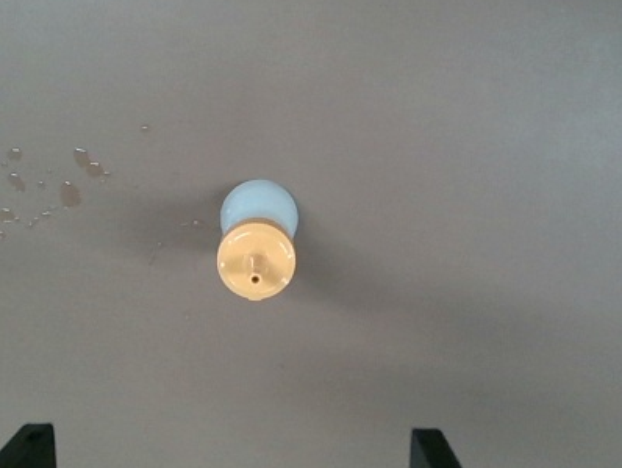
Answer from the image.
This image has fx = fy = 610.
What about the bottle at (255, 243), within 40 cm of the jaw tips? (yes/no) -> Yes.
